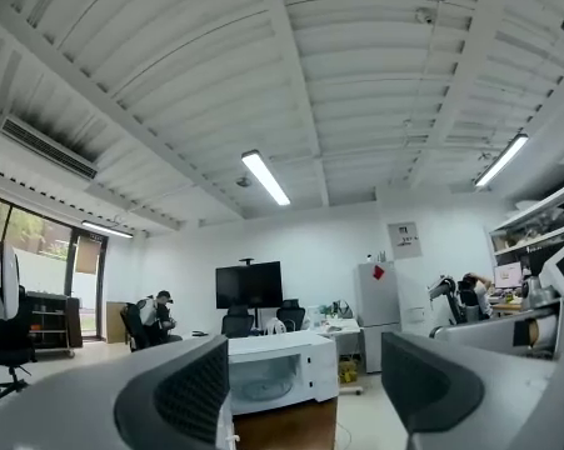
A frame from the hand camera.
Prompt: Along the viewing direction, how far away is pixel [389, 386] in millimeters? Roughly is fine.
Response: 60 millimetres

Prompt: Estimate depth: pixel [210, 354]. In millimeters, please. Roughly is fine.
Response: 65 millimetres

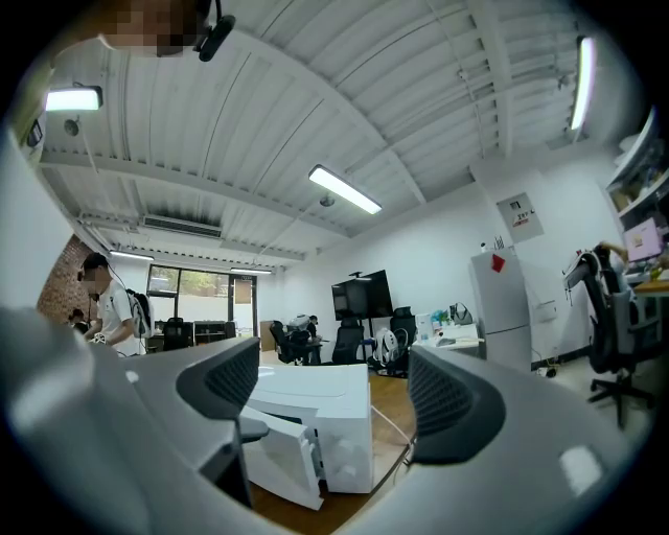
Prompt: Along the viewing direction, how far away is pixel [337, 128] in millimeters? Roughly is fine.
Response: 1557 millimetres

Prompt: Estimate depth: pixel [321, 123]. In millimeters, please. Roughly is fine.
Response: 1489 millimetres

